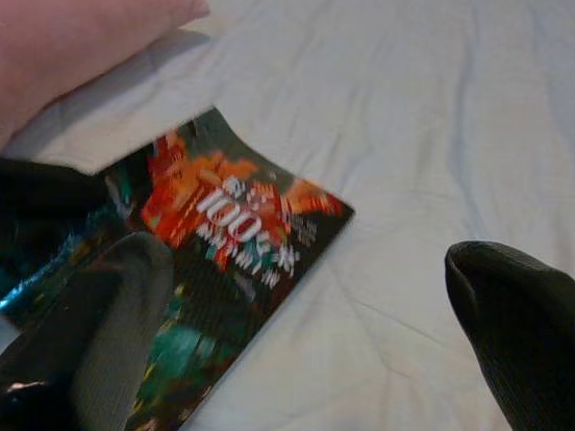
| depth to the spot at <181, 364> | 22 cm |
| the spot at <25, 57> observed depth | 28 cm |
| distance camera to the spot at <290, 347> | 24 cm |
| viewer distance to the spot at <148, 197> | 28 cm |
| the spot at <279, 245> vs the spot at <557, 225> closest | The spot at <279, 245> |
